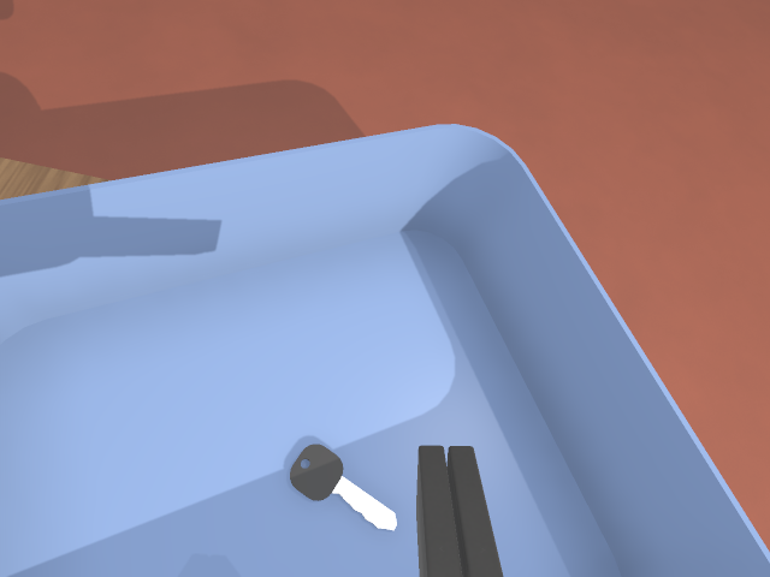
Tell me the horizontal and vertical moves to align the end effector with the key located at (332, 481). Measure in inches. 1.4 left / 3.0 down
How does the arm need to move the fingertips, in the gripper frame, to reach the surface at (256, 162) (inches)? 2.4 left / 2.1 up / 3.9 forward
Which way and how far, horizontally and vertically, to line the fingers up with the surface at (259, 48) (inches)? 4.1 left / 4.4 up
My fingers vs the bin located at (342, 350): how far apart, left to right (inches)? 1.4 left
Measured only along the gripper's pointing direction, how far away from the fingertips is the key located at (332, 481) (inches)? 2.9
